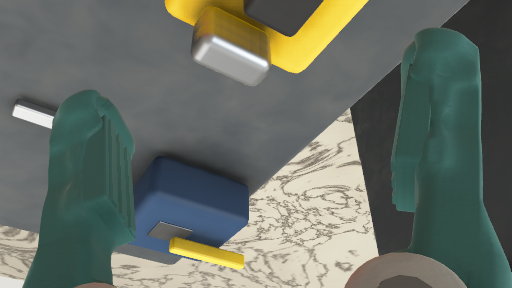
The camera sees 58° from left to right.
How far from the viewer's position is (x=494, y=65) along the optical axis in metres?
0.777

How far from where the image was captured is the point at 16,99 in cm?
36.8

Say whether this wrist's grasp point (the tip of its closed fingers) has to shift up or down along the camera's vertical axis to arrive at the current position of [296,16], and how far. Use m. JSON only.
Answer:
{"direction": "up", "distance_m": 0.047}

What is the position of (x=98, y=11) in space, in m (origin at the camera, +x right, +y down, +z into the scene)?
(-0.104, -0.088, 0.305)

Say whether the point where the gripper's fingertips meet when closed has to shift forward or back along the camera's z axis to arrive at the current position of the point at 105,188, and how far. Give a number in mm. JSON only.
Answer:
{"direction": "back", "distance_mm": 26}

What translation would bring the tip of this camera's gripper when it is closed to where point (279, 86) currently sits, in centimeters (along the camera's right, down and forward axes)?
(1.8, -3.1, 23.7)

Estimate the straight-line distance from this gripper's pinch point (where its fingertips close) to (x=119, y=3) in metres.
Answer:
0.214

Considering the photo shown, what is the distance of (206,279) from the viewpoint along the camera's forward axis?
2651 millimetres

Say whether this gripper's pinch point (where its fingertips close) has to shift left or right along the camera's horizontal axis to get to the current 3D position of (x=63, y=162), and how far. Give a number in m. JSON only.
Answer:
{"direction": "left", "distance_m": 0.045}

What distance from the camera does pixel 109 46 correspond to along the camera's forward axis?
1.076ft

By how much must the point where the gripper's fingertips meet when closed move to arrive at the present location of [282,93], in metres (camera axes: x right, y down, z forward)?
(0.021, -0.027, 0.243)

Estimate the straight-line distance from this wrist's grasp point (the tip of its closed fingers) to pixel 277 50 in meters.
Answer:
0.140

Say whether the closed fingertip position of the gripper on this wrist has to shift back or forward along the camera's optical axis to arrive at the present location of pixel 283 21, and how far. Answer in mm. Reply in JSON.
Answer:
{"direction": "forward", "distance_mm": 97}

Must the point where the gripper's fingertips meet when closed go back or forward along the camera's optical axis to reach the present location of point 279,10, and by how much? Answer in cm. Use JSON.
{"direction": "forward", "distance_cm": 9.3}

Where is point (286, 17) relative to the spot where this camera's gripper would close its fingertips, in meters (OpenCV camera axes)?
(0.014, -0.046, 0.096)

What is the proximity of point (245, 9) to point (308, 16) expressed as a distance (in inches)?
1.18

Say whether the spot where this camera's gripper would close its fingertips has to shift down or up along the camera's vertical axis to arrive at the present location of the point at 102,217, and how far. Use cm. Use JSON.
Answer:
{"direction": "down", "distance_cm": 2.9}

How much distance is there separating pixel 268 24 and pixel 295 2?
0.057ft

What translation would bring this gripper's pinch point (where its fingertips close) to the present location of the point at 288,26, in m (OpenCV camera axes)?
(0.015, -0.043, 0.100)

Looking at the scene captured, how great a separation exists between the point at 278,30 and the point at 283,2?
1.6 cm
